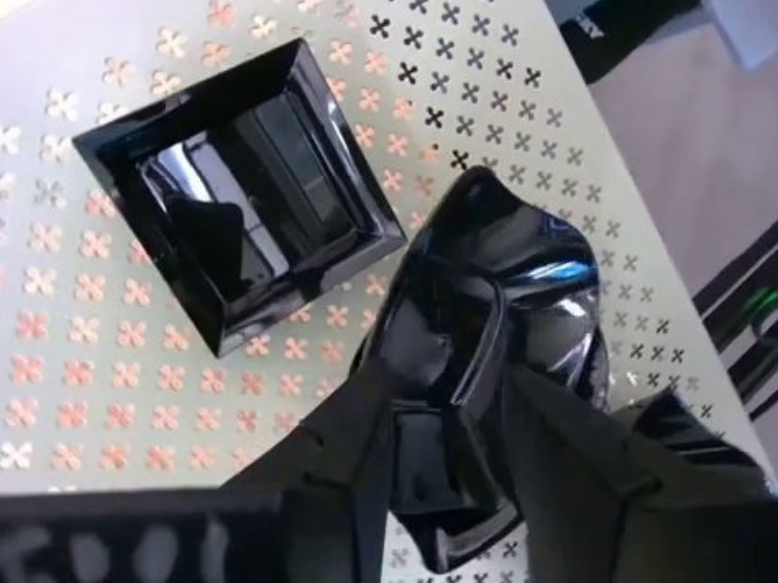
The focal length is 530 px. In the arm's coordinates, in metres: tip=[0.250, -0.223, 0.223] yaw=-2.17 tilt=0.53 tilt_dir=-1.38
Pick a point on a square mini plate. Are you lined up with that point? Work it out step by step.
Square mini plate: at (240, 188)
Going straight down, the gripper lands at: (365, 357)
Offset right in the picture: about -0.039 m
Offset up in the picture: about 0.047 m
Picture right, in the arm's axes = (cos(yaw), sin(yaw)) = (cos(-2.17), sin(-2.17)) = (-0.564, -0.826)
Picture up, in the arm's axes = (-sin(yaw), cos(yaw)) = (0.826, -0.564)
Move = offset right * picture right + offset up * picture up = -0.039 * (-0.564, -0.826) + 0.047 * (0.826, -0.564) = (0.061, 0.006) m
New position = tip + move = (0.250, -0.223) + (0.061, 0.006) = (0.311, -0.217) m
Length of the move = sqrt(0.061^2 + 0.006^2) = 0.061 m
Lined up (within 0.02 m)? 0.061 >= 0.02, so no
